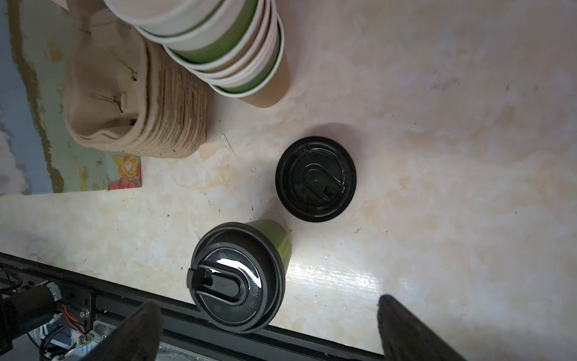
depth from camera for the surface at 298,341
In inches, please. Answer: 12 inches
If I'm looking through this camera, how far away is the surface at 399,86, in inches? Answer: 11 inches
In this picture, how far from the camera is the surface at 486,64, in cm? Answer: 26 centimetres
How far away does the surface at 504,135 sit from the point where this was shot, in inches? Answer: 10 inches
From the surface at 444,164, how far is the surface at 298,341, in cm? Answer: 27 centimetres
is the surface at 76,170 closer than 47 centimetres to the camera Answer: Yep
